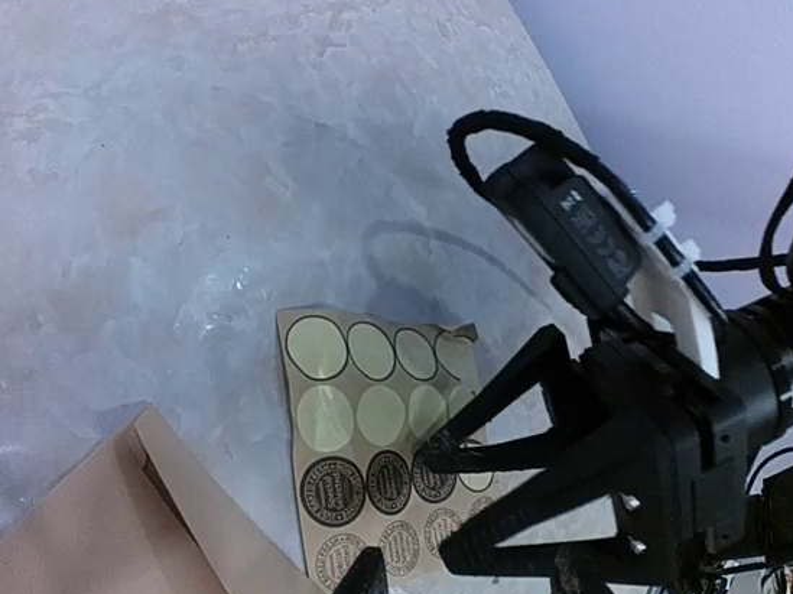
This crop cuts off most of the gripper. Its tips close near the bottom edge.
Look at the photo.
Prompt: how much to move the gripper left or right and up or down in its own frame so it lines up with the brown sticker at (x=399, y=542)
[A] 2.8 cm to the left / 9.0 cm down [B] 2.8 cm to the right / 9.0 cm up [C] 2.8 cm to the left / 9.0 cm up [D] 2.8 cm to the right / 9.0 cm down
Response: A

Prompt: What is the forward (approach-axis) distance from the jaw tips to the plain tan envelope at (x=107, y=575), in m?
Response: 0.007 m

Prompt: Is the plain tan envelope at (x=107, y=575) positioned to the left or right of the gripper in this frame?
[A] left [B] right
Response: A

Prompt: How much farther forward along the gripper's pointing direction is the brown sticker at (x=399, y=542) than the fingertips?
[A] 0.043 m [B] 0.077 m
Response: B

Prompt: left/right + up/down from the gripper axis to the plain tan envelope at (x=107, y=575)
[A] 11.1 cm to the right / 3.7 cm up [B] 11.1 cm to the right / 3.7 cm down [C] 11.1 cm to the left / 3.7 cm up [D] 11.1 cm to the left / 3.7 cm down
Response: D

